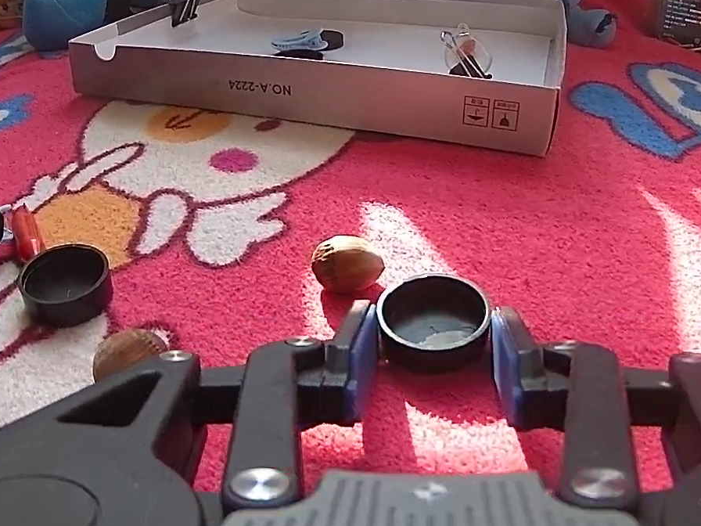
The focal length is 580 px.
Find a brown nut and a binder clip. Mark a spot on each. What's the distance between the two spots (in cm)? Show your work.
Brown nut: pixel (346, 265), depth ≈ 18.2 cm
Binder clip: pixel (181, 8), depth ≈ 41.5 cm
Gap across the image ≈ 23.4 cm
Depth gap = 41.5 - 18.2 = 23.3 cm
Total distance = √(gap across the image² + depth gap²) = √(23.4² + 23.3²) = 33.0 cm
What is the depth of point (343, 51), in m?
0.41
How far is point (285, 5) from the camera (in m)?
0.49
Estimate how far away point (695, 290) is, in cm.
18.7
